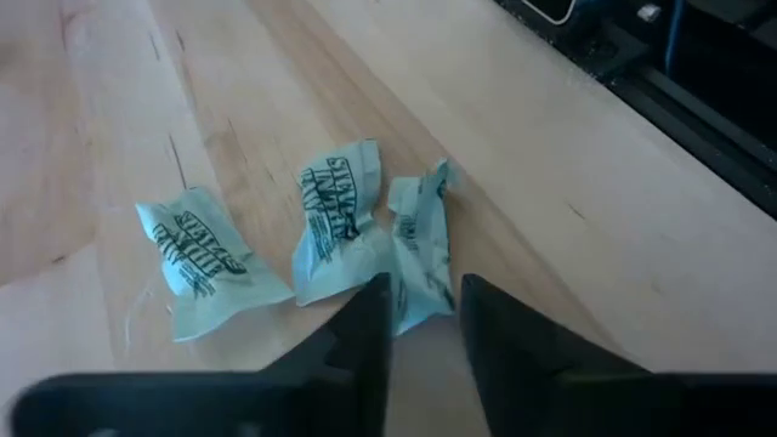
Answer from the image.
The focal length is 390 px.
Question: What's the lateral misalignment of the flatter printed wrapper at (222, 281) relative to the jaws in inches?
Answer: 2.3 inches to the left

